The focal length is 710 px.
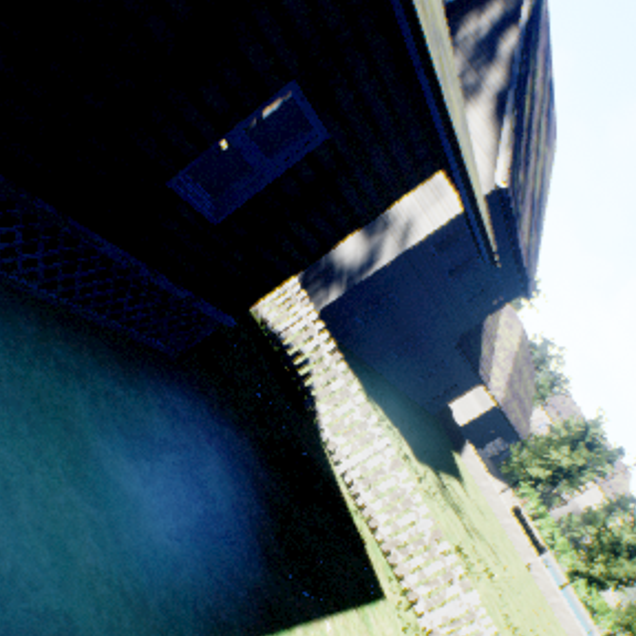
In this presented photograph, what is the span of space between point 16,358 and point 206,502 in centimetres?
289

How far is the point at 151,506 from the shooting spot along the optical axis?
719 centimetres

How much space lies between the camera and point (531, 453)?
41480 millimetres

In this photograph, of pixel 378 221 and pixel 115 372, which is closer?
pixel 115 372

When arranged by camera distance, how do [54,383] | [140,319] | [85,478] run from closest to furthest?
[85,478], [54,383], [140,319]

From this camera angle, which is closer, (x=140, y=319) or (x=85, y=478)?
(x=85, y=478)

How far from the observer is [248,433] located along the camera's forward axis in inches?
445

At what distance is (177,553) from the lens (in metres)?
7.06

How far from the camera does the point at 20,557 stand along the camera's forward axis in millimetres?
5058

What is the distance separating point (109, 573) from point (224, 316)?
4.67m

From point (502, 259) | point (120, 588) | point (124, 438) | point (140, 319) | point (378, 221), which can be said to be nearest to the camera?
point (120, 588)

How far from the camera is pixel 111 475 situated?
691 cm

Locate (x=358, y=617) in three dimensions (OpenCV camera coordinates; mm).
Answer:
(658, 4751, 10545)

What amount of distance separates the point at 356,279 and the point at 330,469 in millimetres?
9659

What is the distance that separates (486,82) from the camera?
76.6ft

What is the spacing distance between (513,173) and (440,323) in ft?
26.4

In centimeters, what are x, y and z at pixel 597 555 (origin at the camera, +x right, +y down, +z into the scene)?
(1569, 1341, 3840)

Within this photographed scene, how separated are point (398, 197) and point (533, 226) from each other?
2058cm

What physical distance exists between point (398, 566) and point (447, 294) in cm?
1507

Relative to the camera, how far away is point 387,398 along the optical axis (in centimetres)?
2843

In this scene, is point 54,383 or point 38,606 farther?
point 54,383

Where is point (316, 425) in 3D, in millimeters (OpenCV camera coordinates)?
(-29, 2389, 15183)

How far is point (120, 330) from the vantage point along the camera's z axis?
365 inches
